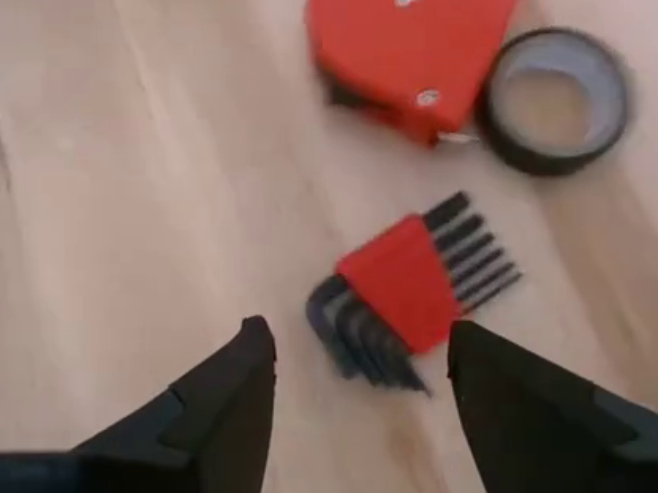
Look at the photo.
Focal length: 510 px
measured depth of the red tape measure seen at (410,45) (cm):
14.8
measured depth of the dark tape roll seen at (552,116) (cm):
16.2
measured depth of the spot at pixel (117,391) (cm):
14.9
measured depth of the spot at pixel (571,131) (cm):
16.1
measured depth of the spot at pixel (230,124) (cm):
16.6
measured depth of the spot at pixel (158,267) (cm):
15.7
